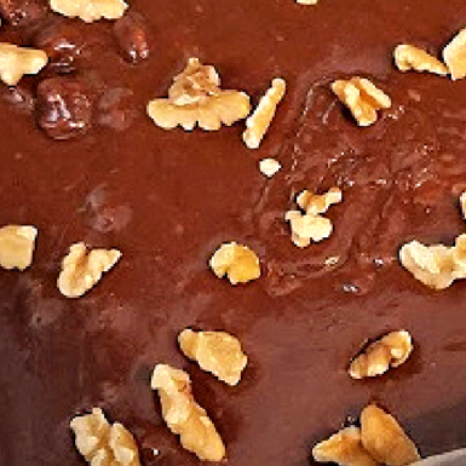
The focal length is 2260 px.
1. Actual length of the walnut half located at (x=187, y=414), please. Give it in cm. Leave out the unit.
2.6
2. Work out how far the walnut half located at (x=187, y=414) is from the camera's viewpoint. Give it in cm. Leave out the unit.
51.3
